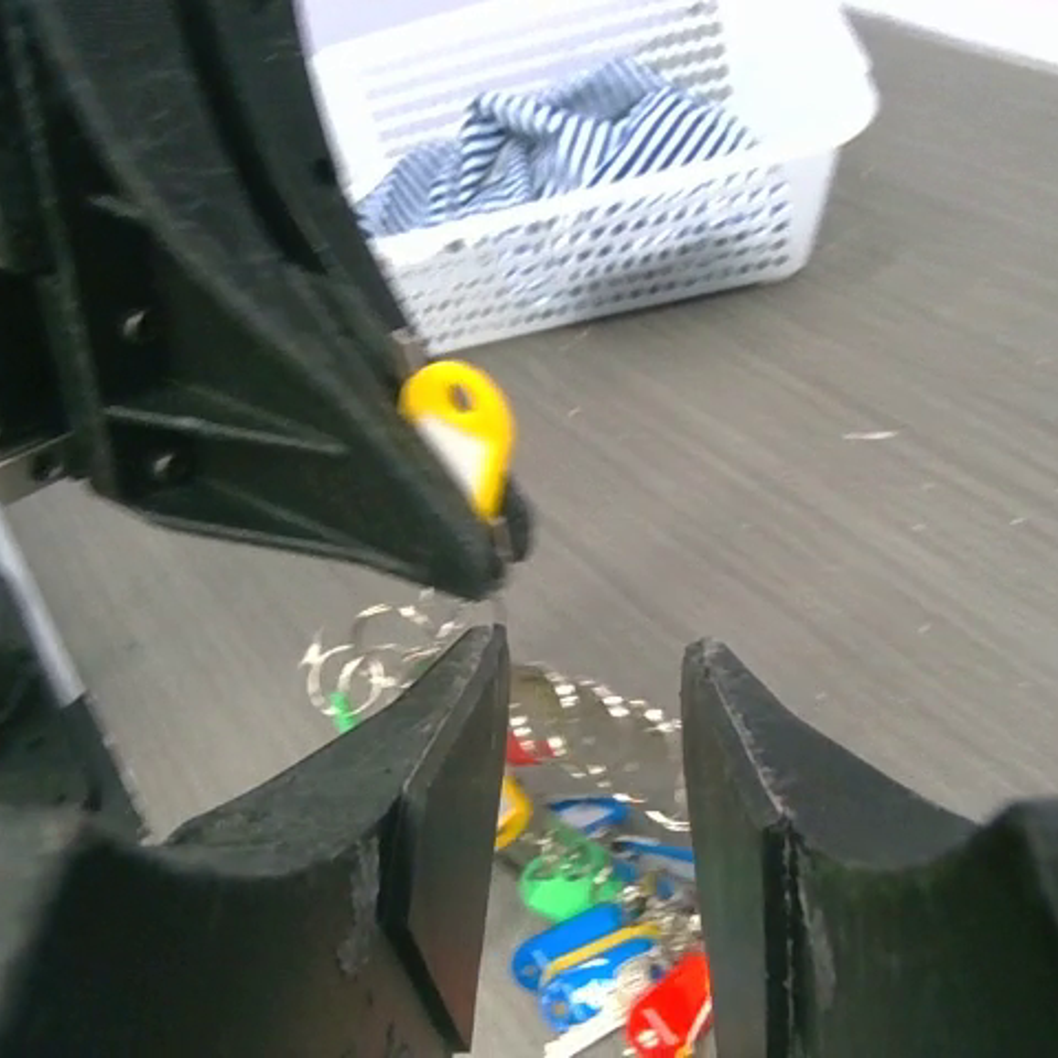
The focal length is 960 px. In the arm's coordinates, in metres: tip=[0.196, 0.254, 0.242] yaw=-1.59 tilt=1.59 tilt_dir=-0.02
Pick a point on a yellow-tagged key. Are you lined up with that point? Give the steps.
Yellow-tagged key: at (455, 408)
Spot straight below the gripper: (742, 1035)
Error right in the image ≈ -0.021 m
Error up in the image ≈ 0.044 m
Image right, in the arm's axes = (cos(yaw), sin(yaw)) = (cos(-1.59), sin(-1.59)) = (-0.019, -1.000)
Image up, in the arm's axes = (-sin(yaw), cos(yaw)) = (1.000, -0.019)
Move = error right × image right + error up × image up = -0.021 × (-0.019, -1.000) + 0.044 × (1.000, -0.019) = (0.044, 0.020) m
Goal = tip + move = (0.196, 0.254) + (0.044, 0.020) = (0.240, 0.274) m
Length of the move = √(0.044² + 0.020²) = 0.048 m
Lined up (within 0.02 m)? 0.048 ≥ 0.02, so no
